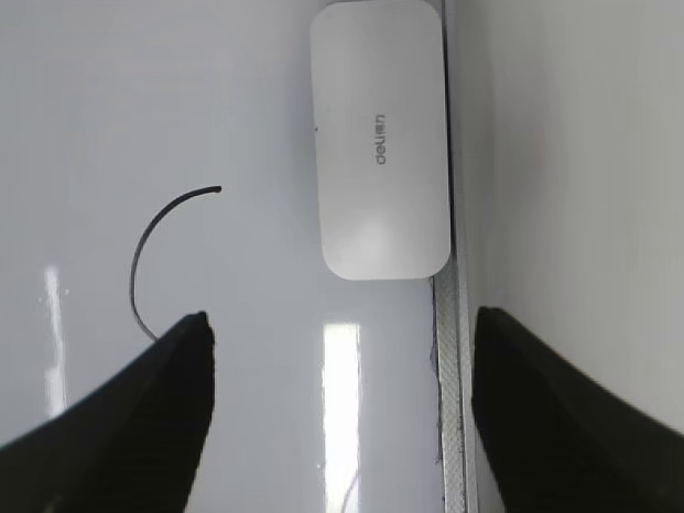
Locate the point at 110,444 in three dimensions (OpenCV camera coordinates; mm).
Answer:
(-30, 25, 73)

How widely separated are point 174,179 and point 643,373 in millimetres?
273

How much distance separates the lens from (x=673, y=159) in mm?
279

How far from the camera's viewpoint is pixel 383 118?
0.853ft

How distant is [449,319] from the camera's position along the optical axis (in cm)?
28.8

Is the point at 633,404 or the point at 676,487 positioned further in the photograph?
the point at 633,404

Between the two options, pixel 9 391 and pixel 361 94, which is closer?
pixel 361 94

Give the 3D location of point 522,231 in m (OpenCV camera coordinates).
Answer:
(0.096, -0.013, 0.288)

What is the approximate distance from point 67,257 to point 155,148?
79 millimetres

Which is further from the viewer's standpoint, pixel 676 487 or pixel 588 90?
pixel 588 90

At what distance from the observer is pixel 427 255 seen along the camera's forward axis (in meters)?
0.269

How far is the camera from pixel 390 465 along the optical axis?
299 millimetres

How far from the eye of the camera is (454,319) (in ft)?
0.948

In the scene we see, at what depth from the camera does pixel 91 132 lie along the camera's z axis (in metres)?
0.296

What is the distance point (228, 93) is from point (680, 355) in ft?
0.910

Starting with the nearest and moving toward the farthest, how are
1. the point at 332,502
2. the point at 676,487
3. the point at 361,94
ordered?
the point at 676,487 < the point at 361,94 < the point at 332,502

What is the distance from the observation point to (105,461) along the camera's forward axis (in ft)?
0.229

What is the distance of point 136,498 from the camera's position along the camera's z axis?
0.263 ft

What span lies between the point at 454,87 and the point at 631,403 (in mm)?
193

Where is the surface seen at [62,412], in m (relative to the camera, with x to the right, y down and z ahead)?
(-0.159, 0.088, 0.315)

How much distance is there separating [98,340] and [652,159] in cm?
31.4

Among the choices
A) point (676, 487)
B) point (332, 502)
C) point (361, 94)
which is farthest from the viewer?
point (332, 502)

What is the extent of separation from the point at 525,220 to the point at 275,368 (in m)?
0.157
